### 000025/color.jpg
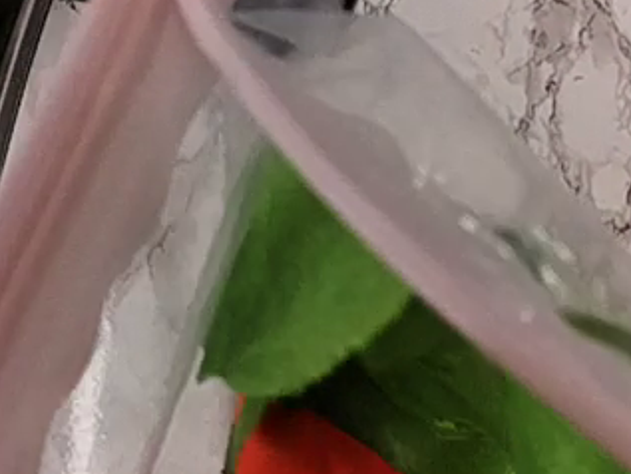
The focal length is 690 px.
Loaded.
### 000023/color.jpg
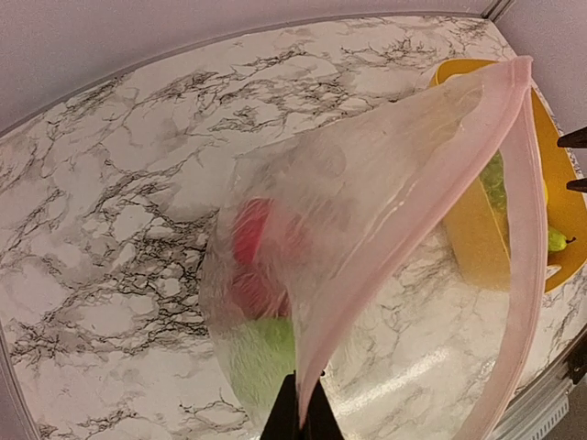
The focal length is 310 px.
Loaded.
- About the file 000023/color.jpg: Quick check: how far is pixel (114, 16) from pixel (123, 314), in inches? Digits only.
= 15.9
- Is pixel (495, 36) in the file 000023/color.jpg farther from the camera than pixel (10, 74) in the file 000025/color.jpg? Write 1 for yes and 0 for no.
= 1
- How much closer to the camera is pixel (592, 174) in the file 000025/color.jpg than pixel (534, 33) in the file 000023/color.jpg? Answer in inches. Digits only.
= 4.4
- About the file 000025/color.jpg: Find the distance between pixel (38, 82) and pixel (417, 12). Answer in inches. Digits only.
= 9.8
